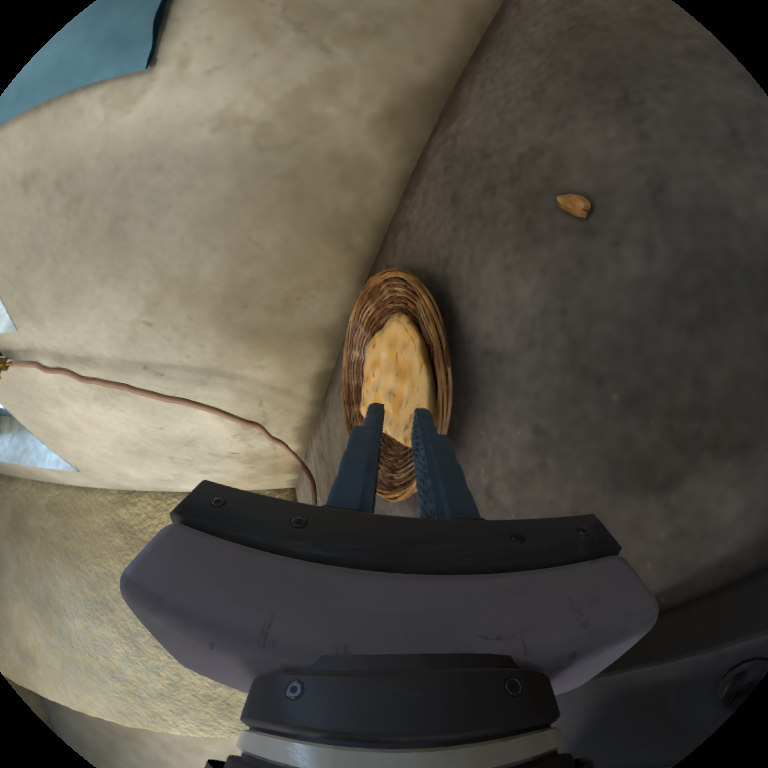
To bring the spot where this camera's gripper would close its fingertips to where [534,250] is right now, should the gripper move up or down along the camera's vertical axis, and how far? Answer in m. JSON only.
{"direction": "up", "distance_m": 0.116}

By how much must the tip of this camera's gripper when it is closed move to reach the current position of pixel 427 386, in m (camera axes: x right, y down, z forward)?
(0.025, -0.025, 0.023)

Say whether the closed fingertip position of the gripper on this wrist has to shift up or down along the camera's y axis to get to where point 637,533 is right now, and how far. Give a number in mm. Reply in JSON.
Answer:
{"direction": "down", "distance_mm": 51}

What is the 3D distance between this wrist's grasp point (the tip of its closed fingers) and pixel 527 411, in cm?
9.1

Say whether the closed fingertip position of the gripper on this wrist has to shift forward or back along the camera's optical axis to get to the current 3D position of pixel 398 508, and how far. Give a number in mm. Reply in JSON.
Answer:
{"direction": "forward", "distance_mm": 135}

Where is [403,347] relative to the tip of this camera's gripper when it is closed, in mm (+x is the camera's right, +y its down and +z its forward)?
(10, -63, 83)

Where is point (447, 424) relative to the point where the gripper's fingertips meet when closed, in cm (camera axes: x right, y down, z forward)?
(3.8, 0.4, 0.9)

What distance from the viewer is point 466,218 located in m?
0.22

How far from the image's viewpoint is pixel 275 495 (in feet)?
4.22

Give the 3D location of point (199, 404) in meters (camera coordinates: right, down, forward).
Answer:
(-0.349, 0.039, 0.470)

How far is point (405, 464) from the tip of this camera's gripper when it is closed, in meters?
0.10

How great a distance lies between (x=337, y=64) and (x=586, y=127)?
0.25m

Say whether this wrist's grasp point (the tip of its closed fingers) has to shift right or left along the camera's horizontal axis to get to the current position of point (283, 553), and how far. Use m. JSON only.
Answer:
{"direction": "left", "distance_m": 0.033}

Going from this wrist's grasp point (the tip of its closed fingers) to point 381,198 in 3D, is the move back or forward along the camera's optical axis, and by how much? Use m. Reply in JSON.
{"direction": "forward", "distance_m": 0.116}

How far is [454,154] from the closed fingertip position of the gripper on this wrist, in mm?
265

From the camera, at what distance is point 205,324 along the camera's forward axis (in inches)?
16.20

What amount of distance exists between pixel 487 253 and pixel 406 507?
28.2 cm

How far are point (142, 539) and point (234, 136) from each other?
5.072 feet

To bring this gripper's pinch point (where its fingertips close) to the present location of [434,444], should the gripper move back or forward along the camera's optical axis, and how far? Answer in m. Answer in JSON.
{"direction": "back", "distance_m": 0.062}

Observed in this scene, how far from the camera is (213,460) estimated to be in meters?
0.87
